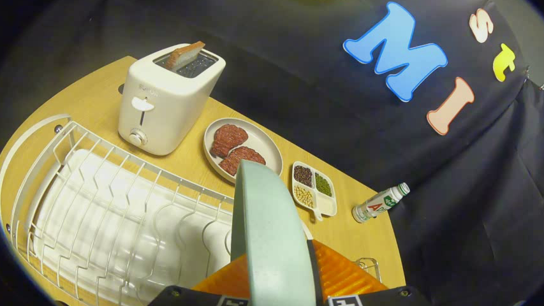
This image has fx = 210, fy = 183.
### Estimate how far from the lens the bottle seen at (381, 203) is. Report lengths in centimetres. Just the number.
49.7

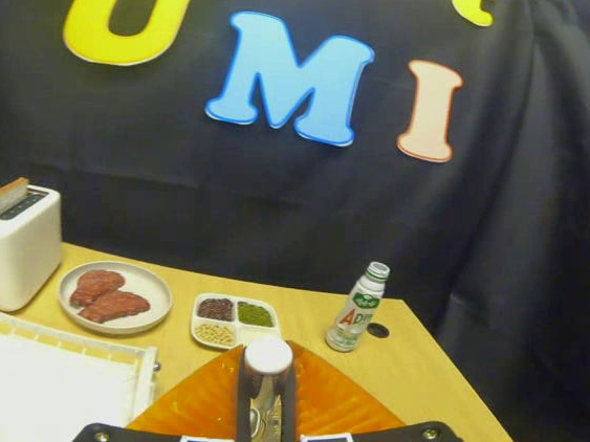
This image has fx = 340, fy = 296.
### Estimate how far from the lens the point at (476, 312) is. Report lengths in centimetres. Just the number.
91.1

